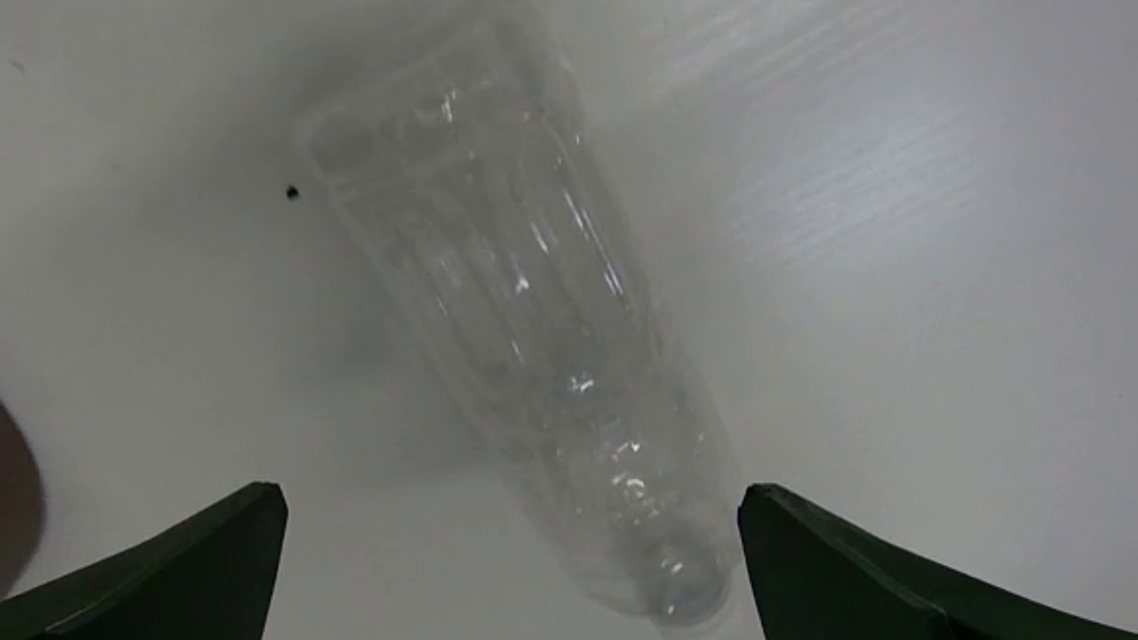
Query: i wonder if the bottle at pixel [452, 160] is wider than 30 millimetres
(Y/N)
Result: Y
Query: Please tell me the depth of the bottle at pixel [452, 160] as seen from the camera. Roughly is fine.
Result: From the lens, the bottle at pixel [452, 160] is about 21 centimetres away.
